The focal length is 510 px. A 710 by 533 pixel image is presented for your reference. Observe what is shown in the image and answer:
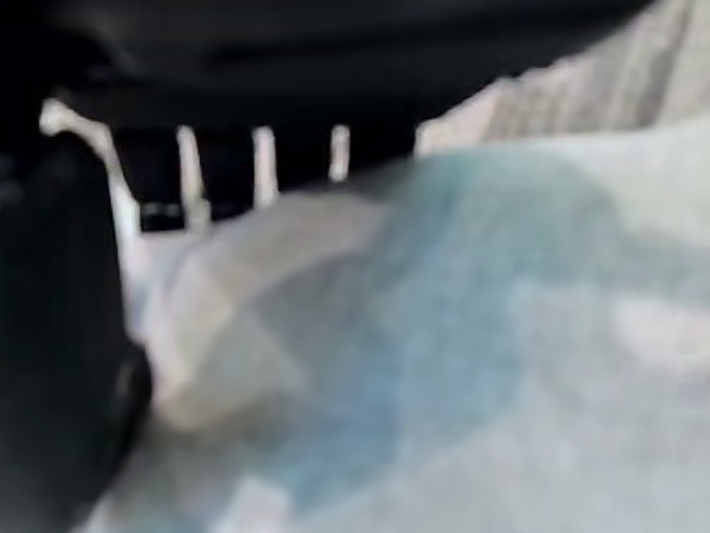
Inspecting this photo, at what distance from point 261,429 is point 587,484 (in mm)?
62

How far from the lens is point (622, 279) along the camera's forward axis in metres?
0.114

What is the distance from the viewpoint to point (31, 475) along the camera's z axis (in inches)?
2.55

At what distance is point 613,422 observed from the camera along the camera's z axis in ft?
0.347

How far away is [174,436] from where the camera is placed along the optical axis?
89 millimetres

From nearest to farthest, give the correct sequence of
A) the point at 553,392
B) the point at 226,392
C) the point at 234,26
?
the point at 234,26
the point at 226,392
the point at 553,392

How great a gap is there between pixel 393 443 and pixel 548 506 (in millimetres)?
29

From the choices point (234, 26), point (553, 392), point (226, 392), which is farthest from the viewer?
point (553, 392)

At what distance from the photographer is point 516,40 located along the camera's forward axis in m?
0.062

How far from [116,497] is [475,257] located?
0.087 metres

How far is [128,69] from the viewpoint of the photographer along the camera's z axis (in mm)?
58

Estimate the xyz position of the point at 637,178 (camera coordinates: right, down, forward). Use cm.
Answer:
(6.1, -2.0, 12.0)

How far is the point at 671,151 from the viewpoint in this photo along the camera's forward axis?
4.76 inches

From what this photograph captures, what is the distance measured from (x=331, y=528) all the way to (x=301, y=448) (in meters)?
0.012

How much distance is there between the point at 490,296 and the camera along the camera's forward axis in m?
0.116

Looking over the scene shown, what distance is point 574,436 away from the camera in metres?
0.106

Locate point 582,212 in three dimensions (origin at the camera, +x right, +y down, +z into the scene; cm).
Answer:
(5.0, -1.2, 12.0)

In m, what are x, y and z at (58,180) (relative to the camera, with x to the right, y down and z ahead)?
(-0.036, -0.010, 0.059)

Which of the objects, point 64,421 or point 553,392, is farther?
point 553,392

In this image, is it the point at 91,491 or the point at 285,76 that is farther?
the point at 91,491

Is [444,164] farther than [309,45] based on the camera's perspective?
Yes

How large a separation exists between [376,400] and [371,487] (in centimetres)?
1.7

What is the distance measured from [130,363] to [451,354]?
6.5cm
